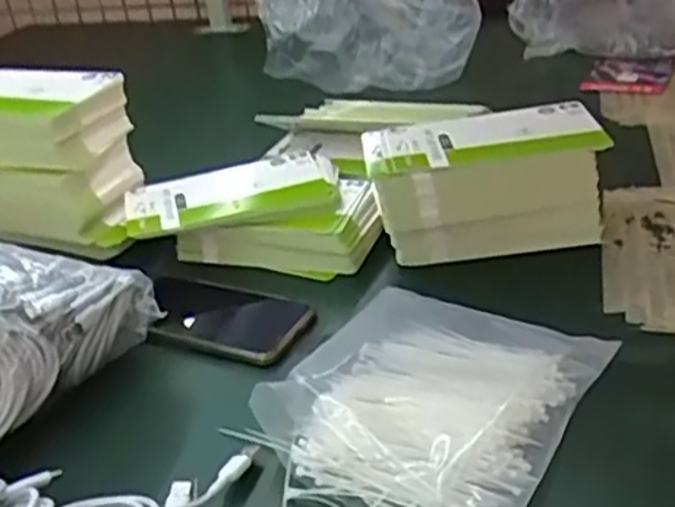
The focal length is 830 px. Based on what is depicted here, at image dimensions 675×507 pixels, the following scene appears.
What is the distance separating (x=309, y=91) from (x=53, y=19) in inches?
24.72

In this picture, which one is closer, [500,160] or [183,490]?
[183,490]

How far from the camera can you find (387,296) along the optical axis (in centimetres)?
65.1

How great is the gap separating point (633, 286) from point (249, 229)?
321 millimetres

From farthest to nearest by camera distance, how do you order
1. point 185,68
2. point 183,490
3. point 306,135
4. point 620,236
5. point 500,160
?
point 185,68 → point 306,135 → point 620,236 → point 500,160 → point 183,490

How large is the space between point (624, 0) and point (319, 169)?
0.499 metres

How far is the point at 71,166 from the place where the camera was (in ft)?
2.329

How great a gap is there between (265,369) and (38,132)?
26.3cm

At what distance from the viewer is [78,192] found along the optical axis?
729 millimetres

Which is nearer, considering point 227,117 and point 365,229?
point 365,229

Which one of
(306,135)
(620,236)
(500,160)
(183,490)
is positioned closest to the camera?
(183,490)

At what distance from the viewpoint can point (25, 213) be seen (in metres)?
0.752

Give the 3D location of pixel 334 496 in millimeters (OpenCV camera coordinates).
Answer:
(-1, 145, 497)

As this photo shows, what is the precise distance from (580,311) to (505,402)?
0.133 m

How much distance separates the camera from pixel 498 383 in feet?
1.788

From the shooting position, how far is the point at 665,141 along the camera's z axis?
2.557 ft

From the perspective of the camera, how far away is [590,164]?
0.627 metres

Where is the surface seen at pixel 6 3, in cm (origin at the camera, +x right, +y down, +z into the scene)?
(-55.1, -41.8, 142.5)

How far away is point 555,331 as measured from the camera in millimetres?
592

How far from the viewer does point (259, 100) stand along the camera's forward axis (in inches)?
51.43

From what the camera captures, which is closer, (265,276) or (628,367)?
(628,367)

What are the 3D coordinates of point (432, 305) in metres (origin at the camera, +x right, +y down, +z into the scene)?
(0.074, 0.040, 0.637)

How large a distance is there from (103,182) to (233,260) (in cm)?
13.7
